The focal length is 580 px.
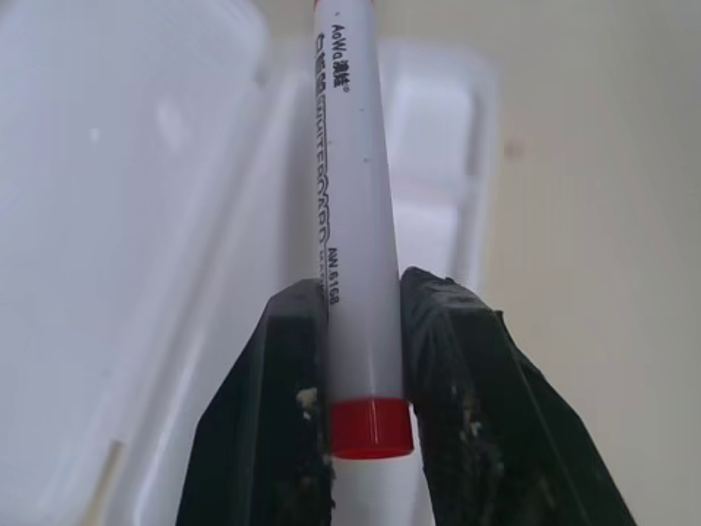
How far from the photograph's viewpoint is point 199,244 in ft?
0.637

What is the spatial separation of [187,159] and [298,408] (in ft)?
0.479

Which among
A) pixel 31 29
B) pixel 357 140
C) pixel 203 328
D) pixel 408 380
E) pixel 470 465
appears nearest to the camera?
pixel 470 465

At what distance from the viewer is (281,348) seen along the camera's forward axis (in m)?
0.074

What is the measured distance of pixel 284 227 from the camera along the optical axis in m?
0.204

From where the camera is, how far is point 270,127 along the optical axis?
0.737 feet

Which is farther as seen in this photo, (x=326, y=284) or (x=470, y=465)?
(x=326, y=284)

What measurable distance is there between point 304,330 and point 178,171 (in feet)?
0.427

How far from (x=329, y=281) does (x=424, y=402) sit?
0.091 feet

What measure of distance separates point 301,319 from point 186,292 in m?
0.117

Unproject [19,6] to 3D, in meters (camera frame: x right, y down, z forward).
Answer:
(-0.088, -0.068, 0.145)

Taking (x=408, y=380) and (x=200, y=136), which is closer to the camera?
(x=408, y=380)

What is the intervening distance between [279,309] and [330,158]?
0.137ft

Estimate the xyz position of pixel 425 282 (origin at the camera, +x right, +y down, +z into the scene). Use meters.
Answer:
(0.012, 0.003, 0.093)

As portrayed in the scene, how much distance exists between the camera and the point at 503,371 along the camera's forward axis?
7.0 cm

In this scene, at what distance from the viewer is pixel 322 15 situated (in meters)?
0.132

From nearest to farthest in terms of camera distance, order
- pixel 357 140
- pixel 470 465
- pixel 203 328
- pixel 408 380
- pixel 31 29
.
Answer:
pixel 470 465
pixel 408 380
pixel 357 140
pixel 31 29
pixel 203 328

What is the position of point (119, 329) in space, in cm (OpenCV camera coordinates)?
(-6.9, 2.0, 16.8)

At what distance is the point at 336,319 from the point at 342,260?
12mm

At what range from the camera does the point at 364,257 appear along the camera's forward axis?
0.101m

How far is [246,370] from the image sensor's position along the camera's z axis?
73mm

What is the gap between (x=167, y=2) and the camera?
0.613ft

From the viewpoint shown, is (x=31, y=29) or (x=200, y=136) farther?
(x=200, y=136)
